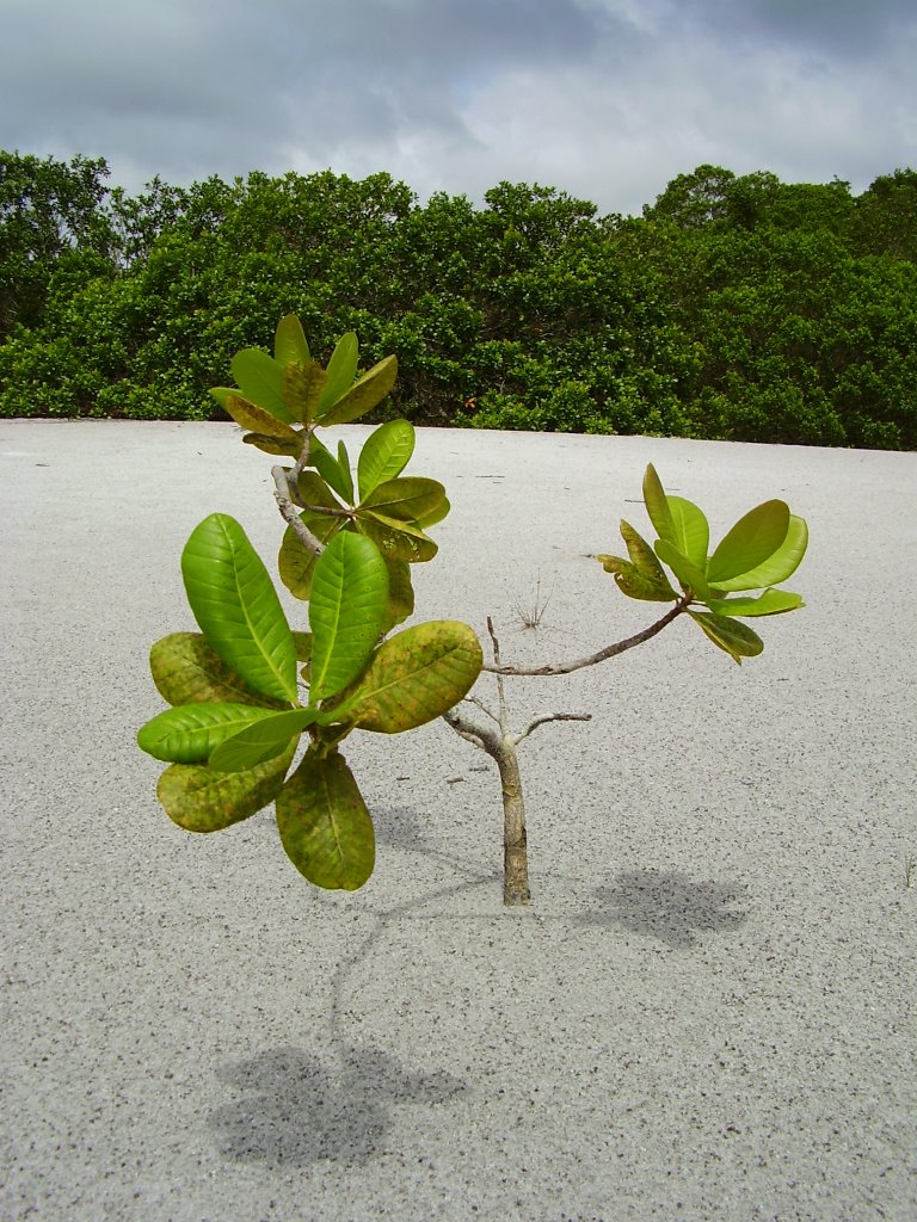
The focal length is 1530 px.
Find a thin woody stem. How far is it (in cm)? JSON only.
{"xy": [599, 654], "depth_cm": 116.8}
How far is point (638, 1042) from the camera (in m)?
1.231
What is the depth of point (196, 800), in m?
0.941
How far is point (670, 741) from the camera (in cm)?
181.9
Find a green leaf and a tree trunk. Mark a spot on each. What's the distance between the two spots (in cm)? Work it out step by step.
Green leaf: at (240, 606), depth ~ 95.0 cm
Tree trunk: at (512, 828), depth ~ 135.1 cm
Gap in the image plane ~ 26.8 cm
Depth gap = 135.1 - 95.0 = 40.1 cm
Straight-line distance = sqrt(gap in the image plane**2 + depth gap**2) = sqrt(26.8**2 + 40.1**2) = 48.2 cm
